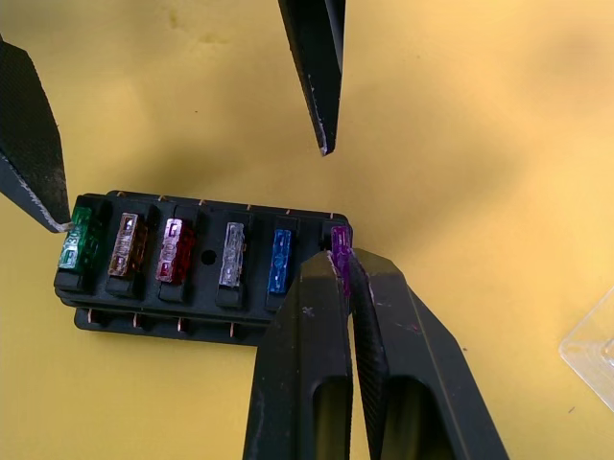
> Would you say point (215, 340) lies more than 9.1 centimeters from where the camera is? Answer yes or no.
Yes
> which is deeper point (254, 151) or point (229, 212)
Measured from the camera, the farther of point (254, 151) and point (229, 212) is point (254, 151).
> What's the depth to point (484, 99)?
Point (484, 99) has a depth from the camera of 17.7 centimeters.
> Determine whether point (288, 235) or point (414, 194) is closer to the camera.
Measured from the camera, the closer of point (288, 235) and point (414, 194) is point (288, 235).
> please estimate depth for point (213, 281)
Relative to the camera, point (213, 281) sits at a depth of 12.7 centimeters.
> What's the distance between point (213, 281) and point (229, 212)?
The real-world distance between point (213, 281) and point (229, 212) is approximately 2.5 centimeters.
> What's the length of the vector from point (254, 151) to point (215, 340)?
The actual distance between point (254, 151) and point (215, 340) is close to 7.8 centimeters.
